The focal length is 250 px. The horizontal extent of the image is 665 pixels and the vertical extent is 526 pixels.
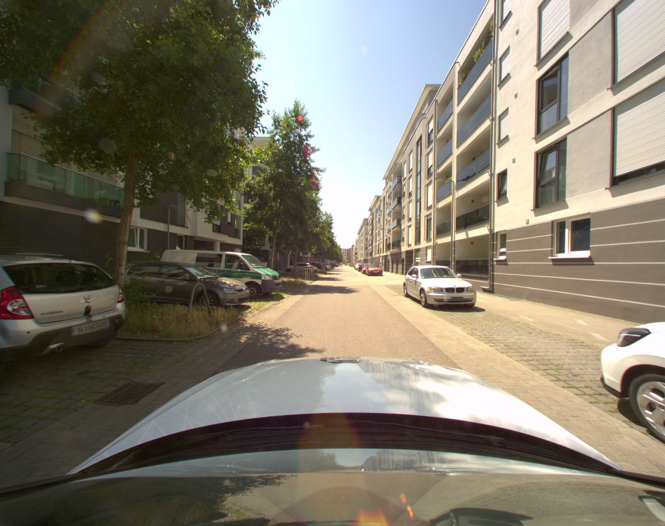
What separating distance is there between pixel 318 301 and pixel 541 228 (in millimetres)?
8965

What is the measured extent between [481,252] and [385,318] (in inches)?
518

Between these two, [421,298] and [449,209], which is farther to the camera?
[449,209]

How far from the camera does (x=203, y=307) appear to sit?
6785 millimetres

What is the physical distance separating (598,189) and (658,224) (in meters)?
1.88

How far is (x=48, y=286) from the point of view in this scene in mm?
3323

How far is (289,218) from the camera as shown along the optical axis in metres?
17.2

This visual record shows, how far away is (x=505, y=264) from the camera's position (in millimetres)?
11538

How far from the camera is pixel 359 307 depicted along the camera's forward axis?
851cm

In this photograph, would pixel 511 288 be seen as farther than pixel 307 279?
No

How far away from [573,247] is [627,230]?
1.91 m

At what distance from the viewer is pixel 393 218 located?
36400 millimetres

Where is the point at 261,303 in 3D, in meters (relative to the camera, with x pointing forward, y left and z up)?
(9.36, 2.86, -1.56)

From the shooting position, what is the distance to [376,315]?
7.14 m

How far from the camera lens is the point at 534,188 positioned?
989 cm

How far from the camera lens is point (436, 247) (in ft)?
66.7

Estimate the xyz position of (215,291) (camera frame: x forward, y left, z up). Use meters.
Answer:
(7.60, 3.71, -0.90)

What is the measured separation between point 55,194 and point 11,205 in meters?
1.10

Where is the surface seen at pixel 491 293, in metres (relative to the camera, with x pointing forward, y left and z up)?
(12.38, -7.70, -1.56)

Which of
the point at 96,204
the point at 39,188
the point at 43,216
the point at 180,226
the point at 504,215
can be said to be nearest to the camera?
the point at 39,188

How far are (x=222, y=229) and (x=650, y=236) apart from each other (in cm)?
2236

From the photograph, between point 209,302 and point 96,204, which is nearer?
point 209,302

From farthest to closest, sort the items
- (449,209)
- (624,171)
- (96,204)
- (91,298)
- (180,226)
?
1. (449,209)
2. (180,226)
3. (96,204)
4. (624,171)
5. (91,298)
